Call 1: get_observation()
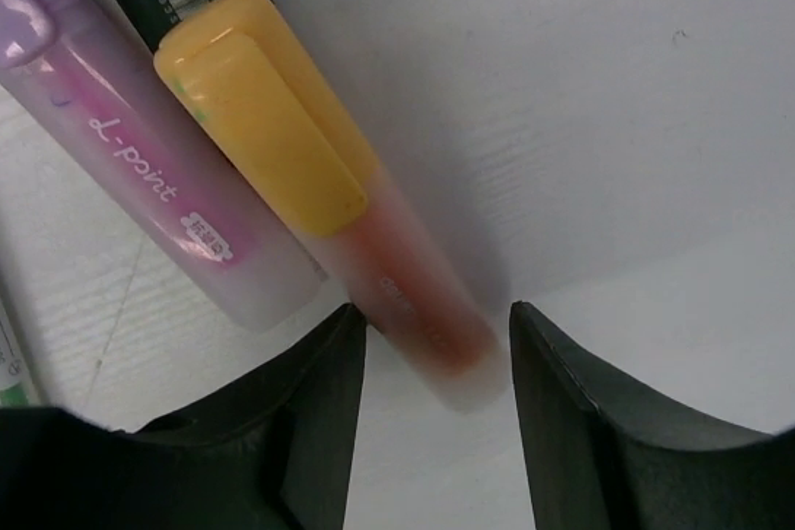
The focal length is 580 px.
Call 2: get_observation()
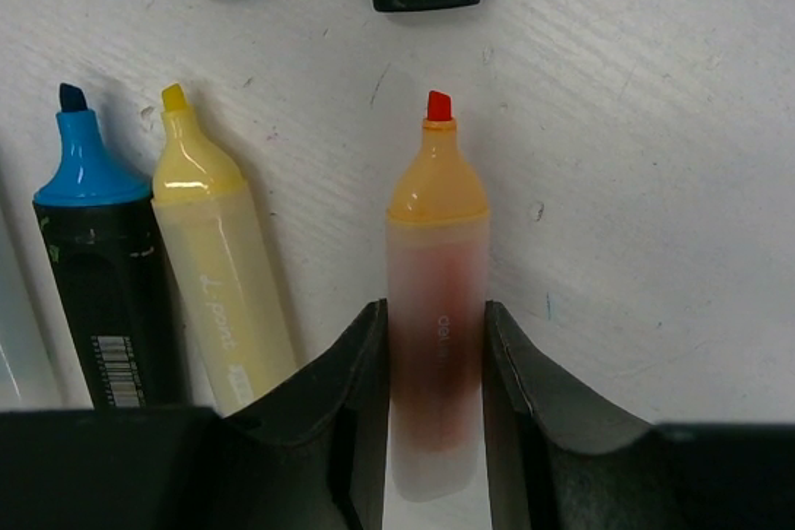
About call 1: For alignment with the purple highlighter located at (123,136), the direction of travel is left.
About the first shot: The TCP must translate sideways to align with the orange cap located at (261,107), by 3.0 cm to the left.
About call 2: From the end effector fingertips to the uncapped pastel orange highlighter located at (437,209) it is 3.5 cm.
